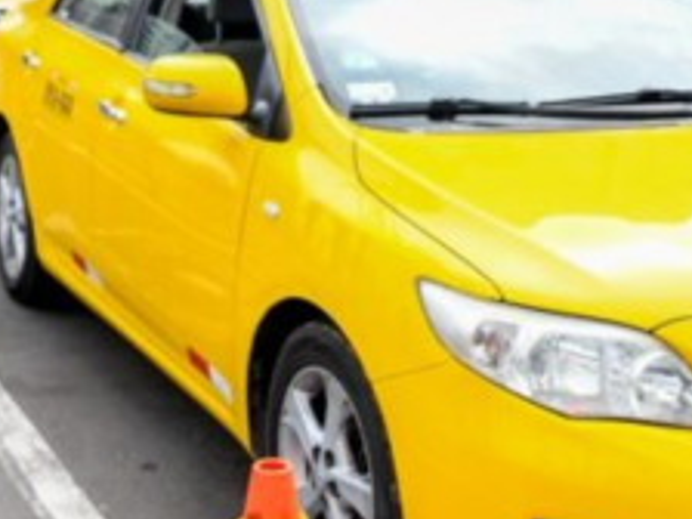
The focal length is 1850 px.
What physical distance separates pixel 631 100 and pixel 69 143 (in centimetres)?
236

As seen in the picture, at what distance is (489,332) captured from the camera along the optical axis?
12.4 ft

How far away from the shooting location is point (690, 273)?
3783mm

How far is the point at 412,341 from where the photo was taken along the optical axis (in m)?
3.92

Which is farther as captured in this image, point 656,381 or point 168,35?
point 168,35

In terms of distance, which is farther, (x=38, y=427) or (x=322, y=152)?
(x=38, y=427)

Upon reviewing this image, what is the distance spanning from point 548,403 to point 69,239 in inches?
131

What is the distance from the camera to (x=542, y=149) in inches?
177

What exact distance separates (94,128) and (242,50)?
959 millimetres

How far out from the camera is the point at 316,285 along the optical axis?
14.3 feet

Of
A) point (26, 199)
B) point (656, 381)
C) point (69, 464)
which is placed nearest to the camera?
point (656, 381)

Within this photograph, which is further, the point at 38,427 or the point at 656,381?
the point at 38,427

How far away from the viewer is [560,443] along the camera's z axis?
143 inches

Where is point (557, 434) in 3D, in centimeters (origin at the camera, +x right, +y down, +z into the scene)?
(41, 34, 364)

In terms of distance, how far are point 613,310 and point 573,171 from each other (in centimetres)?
71

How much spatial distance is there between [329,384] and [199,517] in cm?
110

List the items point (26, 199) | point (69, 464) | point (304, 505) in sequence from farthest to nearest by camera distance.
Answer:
point (26, 199) → point (69, 464) → point (304, 505)

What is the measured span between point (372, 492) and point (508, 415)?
1.79 feet

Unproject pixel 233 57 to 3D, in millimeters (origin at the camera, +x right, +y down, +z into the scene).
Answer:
(-335, -601, 5481)

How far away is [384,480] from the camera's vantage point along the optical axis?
4.06m

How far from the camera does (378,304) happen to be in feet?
13.3

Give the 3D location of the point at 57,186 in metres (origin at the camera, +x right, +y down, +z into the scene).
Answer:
(-1.06, -0.27, 6.78)

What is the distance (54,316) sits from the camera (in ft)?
25.0
